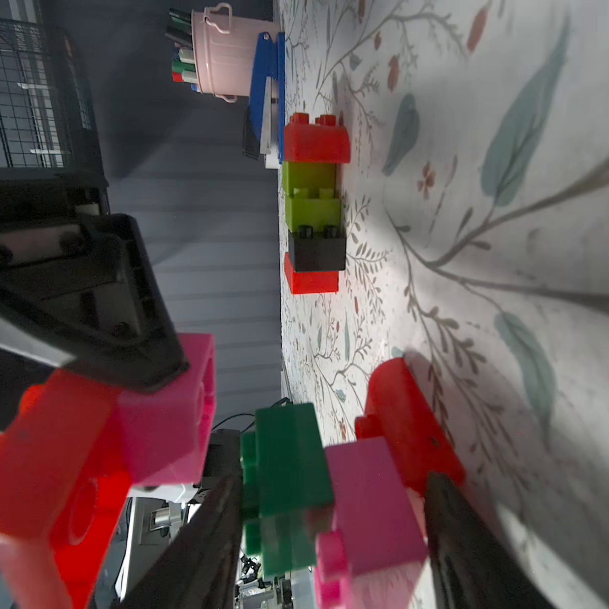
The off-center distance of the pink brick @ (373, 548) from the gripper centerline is 0.3 inches right.
